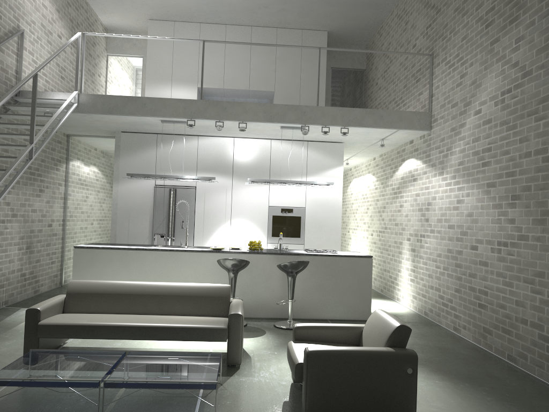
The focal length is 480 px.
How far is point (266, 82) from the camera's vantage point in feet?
36.7

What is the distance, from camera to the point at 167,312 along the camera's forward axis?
5213mm

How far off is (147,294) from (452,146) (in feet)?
15.3

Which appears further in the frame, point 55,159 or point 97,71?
point 97,71

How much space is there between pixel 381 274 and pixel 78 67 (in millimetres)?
6967

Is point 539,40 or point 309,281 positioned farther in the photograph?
point 309,281

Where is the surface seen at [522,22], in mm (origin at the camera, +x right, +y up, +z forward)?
(2720, 2008, 5215)

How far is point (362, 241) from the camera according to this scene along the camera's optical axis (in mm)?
11831

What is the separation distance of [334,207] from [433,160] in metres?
2.20

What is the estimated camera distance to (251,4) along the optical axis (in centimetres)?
1005

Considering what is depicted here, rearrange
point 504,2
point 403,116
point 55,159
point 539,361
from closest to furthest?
point 539,361 < point 504,2 < point 403,116 < point 55,159

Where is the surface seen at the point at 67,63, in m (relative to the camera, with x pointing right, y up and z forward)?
(-4.03, 2.78, 9.24)

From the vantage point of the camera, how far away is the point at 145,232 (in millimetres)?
8816

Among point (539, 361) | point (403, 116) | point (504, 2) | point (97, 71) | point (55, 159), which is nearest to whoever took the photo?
point (539, 361)

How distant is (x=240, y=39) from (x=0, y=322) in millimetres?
7852

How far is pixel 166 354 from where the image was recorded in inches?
163

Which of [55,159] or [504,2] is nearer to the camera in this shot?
[504,2]

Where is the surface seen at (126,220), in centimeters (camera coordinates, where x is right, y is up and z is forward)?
(-273, -27, 880)

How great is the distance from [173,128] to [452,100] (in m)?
4.30

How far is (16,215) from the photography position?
292 inches

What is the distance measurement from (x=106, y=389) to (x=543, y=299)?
415cm

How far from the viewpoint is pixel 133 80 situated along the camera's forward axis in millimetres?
11839

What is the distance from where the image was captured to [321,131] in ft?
24.9
